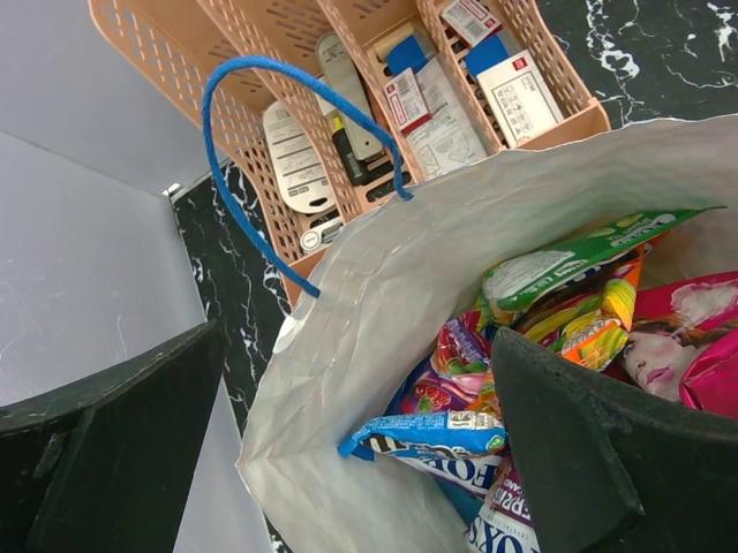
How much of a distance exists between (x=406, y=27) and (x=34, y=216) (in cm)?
46.9

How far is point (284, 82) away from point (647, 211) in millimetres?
357

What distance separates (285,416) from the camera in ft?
0.841

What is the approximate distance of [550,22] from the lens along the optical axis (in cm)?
49.0

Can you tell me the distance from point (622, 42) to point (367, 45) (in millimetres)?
281

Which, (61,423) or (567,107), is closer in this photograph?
(61,423)

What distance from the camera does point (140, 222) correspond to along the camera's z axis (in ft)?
2.034

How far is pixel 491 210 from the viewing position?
11.10 inches

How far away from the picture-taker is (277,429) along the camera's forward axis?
0.833 ft

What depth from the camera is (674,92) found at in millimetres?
428

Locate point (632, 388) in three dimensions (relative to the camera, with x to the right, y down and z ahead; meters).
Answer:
(0.056, 0.022, 0.092)

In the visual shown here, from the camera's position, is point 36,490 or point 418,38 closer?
point 36,490

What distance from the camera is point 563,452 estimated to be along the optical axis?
0.310ft

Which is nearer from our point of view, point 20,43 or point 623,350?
point 623,350

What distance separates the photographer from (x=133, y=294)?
0.548m

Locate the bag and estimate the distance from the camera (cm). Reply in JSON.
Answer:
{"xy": [381, 289], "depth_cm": 29.8}

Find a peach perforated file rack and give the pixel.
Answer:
[346,92]

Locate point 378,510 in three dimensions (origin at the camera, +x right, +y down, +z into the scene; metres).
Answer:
(0.013, 0.162, 0.314)

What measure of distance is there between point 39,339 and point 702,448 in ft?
1.640
